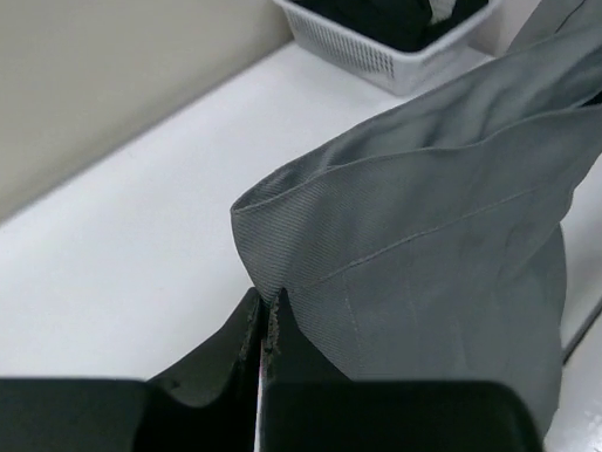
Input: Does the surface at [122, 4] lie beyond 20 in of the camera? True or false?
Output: True
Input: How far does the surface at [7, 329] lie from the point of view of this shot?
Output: Estimated at 57.9 cm.
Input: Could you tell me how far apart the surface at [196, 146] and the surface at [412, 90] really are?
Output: Around 39.0 cm, point to point.
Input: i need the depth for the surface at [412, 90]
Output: Somewhere near 82.3 cm.
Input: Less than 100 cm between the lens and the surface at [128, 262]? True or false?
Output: True
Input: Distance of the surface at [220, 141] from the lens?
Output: 77.9 cm.
